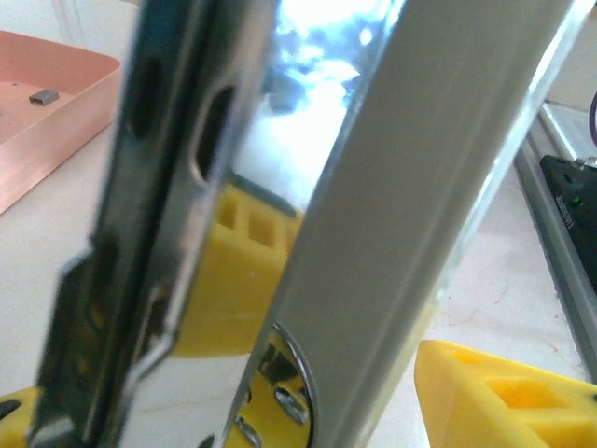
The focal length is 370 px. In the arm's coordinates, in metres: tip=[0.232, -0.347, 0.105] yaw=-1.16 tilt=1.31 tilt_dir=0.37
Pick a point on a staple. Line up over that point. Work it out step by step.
Staple: at (45, 96)
Spot straight below the gripper: below the picture
Gap right in the picture: about -0.214 m
Gap up in the picture: about 0.261 m
Picture right, in the arm's axes = (cos(yaw), sin(yaw)) = (cos(-1.16), sin(-1.16)) = (0.399, -0.917)
Picture up, in the arm's axes = (-sin(yaw), cos(yaw)) = (0.917, 0.399)
Move = gap right * picture right + gap up * picture up = -0.214 * (0.399, -0.917) + 0.261 * (0.917, 0.399) = (0.154, 0.300) m
New position = tip + move = (0.232, -0.347) + (0.154, 0.300) = (0.386, -0.047) m
Distance to move = sqrt(0.154^2 + 0.300^2) = 0.337 m
Already lined up (within 0.02 m)? 0.337 >= 0.02, so no
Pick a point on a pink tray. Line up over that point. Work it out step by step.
Pink tray: at (70, 132)
Spot straight below the gripper: below the picture
Gap right in the picture: about -0.159 m
Gap up in the picture: about 0.190 m
Picture right, in the arm's axes = (cos(yaw), sin(yaw)) = (cos(-1.16), sin(-1.16)) = (0.399, -0.917)
Picture up, in the arm's axes = (-sin(yaw), cos(yaw)) = (0.917, 0.399)
Move = gap right * picture right + gap up * picture up = -0.159 * (0.399, -0.917) + 0.190 * (0.917, 0.399) = (0.111, 0.222) m
New position = tip + move = (0.232, -0.347) + (0.111, 0.222) = (0.343, -0.125) m
Distance to move = sqrt(0.111^2 + 0.222^2) = 0.248 m
Already lined up (within 0.02 m)? 0.248 >= 0.02, so no
